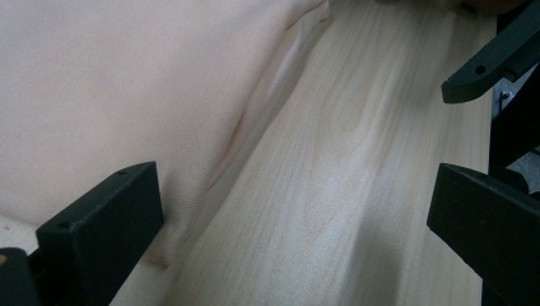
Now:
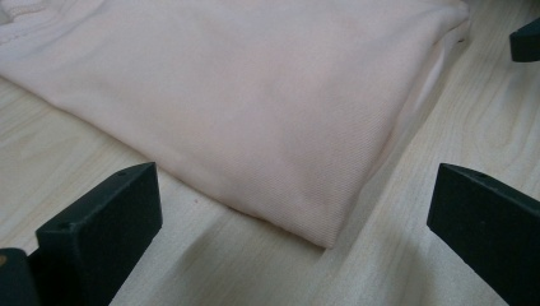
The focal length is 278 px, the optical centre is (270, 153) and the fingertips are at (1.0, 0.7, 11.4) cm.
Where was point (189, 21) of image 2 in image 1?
out of view
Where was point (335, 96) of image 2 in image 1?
[177, 90]
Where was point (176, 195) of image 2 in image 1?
out of view
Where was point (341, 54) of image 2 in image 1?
[189, 35]
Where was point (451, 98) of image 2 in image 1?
[311, 81]
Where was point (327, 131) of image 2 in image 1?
[166, 135]
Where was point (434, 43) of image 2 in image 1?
[289, 26]
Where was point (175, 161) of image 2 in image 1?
out of view
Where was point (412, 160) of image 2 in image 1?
[268, 149]
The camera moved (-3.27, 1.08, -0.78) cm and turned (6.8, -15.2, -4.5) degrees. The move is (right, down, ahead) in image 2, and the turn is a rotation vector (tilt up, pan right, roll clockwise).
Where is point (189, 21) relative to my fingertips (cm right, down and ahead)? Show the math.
In image 1: out of view, so can't triangulate
Estimated depth: about 18.5 cm
Right of the camera: about -5.5 cm
Down from the camera: about -8.9 cm
From the fingertips = (right, down, depth) - fingertips = (-5.5, -8.9, 18.5) - (1.0, 0.7, 11.4) = (-6.5, -9.6, 7.1) cm
Would the fingertips close on that exact spot? no
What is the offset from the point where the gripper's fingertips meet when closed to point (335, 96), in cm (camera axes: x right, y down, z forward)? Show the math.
In image 1: (177, 90)
Lens distortion: small
Corrected for the turn = (177, 90) rotated by (-6.8, 15.2, 4.5) degrees = (259, 122)
Parallax in x = 259 - 335 = -76 px
Pixels from centre = 259 - 270 = -11 px
Depth = (focal length * move right - pixels from centre * move ahead) / parallax = (278 * (-3.27) - (-11) * (-0.78)) / (-76) = (-909.06 - 8.58) / (-76) = -917.64 / (-76) = 12.1 cm
Right of the camera = (x - centre x) * depth / focal length = (335 - 270) * 12.1 / 278 = 2.8 cm
Down from the camera = (y - centre y) * depth / focal length = (96 - 153) * 12.1 / 278 = -2.5 cm
From the fingertips = (right, down, depth) - fingertips = (2.8, -2.5, 12.1) - (1.0, 0.7, 11.4) = (1.8, -3.2, 0.7) cm
Would the fingertips close on that exact spot? no
